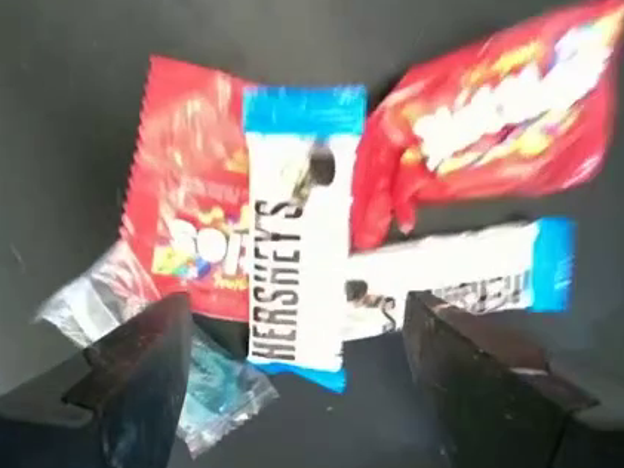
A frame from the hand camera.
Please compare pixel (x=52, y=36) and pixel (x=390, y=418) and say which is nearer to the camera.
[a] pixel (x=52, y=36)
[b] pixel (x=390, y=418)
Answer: a
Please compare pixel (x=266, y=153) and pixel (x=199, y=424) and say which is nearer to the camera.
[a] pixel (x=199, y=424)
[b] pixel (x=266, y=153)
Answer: b
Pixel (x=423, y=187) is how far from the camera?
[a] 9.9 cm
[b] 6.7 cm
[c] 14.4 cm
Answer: c
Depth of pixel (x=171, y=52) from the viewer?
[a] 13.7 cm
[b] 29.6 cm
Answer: a
